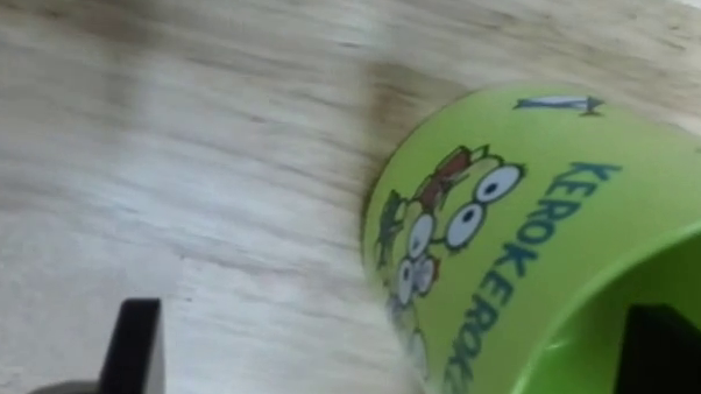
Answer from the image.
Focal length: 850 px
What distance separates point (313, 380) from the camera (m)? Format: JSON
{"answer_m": 0.247}
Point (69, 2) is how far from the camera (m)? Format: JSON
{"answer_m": 0.197}
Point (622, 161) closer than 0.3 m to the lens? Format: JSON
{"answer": true}
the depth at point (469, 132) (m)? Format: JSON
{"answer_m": 0.206}
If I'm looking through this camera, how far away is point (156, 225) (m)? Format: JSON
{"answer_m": 0.220}
